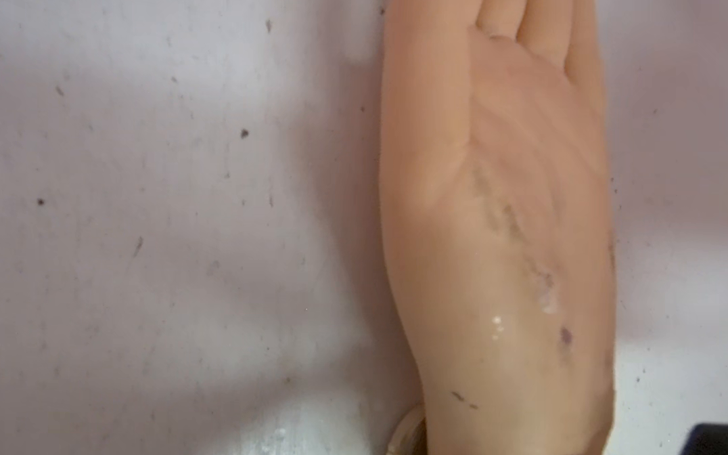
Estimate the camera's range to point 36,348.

around 7.7 cm

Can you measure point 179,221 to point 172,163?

around 1.1 cm

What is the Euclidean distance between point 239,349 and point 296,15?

around 7.4 cm

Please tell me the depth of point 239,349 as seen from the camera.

around 10.3 cm

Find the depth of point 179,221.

around 9.3 cm

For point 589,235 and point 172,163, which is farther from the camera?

point 589,235

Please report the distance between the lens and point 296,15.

around 11.0 cm

